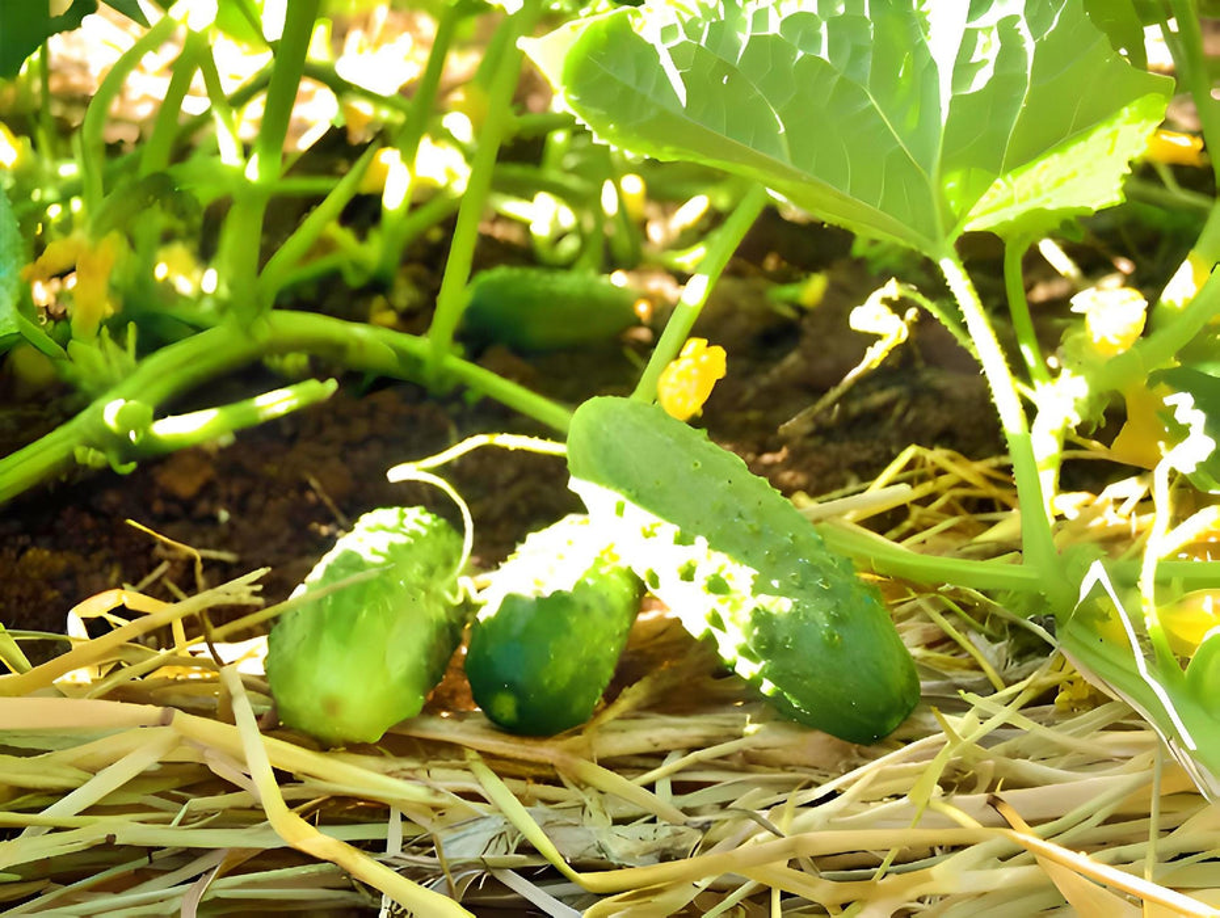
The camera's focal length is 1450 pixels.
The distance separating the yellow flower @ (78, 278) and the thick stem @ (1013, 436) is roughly 0.260 metres.
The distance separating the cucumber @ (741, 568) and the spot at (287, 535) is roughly 0.168 metres.
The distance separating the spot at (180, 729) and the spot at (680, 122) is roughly 0.180 metres.
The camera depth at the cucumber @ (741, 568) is 0.353 metres.
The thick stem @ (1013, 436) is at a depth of 0.350 metres.
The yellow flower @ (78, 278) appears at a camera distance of 0.412 metres.
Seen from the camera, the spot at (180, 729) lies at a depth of 0.322 metres.
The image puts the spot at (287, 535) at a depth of 0.455 metres.
